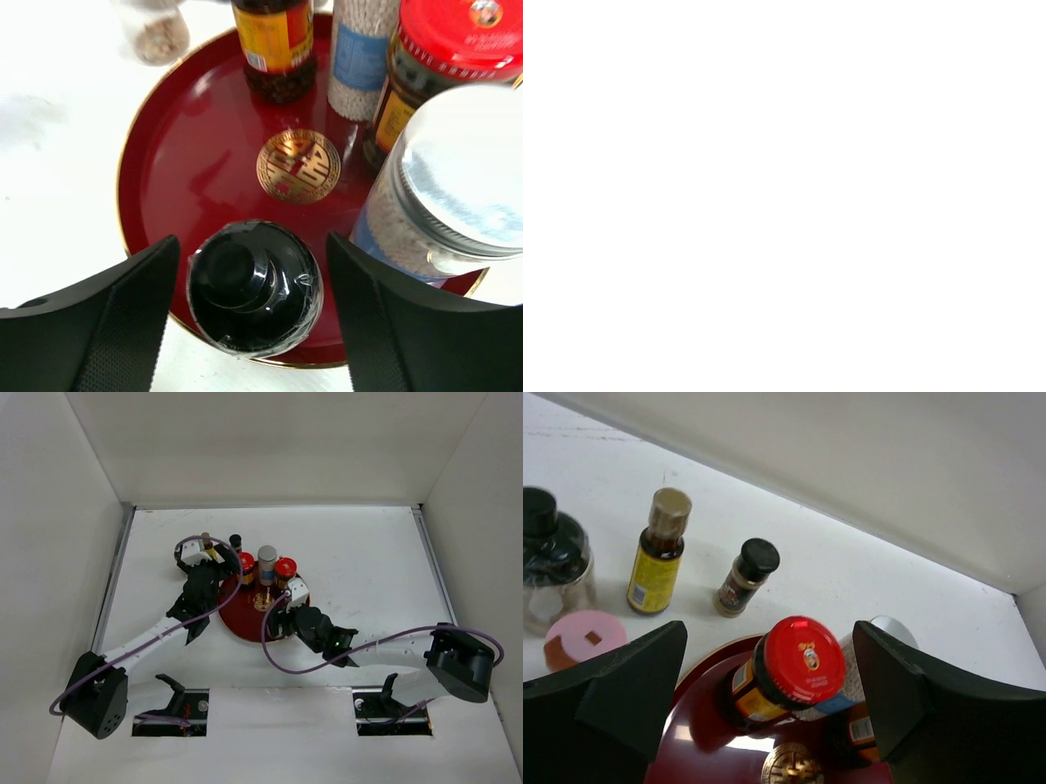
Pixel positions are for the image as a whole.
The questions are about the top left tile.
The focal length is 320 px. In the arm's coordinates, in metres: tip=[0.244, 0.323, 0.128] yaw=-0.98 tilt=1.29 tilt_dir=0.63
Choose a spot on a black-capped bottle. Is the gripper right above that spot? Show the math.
Black-capped bottle: pixel (254, 286)
Where the gripper would land: (252, 240)
Offset right in the picture ~ 0.008 m
Offset up in the picture ~ -0.027 m
Picture right, in the arm's axes = (cos(yaw), sin(yaw)) = (cos(-0.98), sin(-0.98)) = (0.557, -0.830)
Picture up, in the arm's axes = (-sin(yaw), cos(yaw)) = (0.830, 0.557)
Move = offset right * picture right + offset up * picture up = 0.008 * (0.557, -0.830) + (-0.027) * (0.830, 0.557) = (-0.018, -0.022) m
New position = tip + move = (0.244, 0.323) + (-0.018, -0.022) = (0.226, 0.301) m
Distance to move = sqrt((-0.018)**2 + (-0.022)**2) = 0.028 m
Lined up (within 0.02 m)? 0.028 >= 0.02, so no
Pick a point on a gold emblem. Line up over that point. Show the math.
Gold emblem: pixel (298, 167)
Where the gripper would land: (252, 240)
Offset right in the picture ~ 0.021 m
Offset up in the picture ~ 0.092 m
Picture right, in the arm's axes = (cos(yaw), sin(yaw)) = (cos(-0.98), sin(-0.98)) = (0.557, -0.830)
Picture up, in the arm's axes = (-sin(yaw), cos(yaw)) = (0.830, 0.557)
Move = offset right * picture right + offset up * picture up = 0.021 * (0.557, -0.830) + 0.092 * (0.830, 0.557) = (0.088, 0.034) m
New position = tip + move = (0.244, 0.323) + (0.088, 0.034) = (0.332, 0.357) m
Distance to move = sqrt(0.088**2 + 0.034**2) = 0.094 m
Lined up already (within 0.02 m)? 0.094 >= 0.02, so no
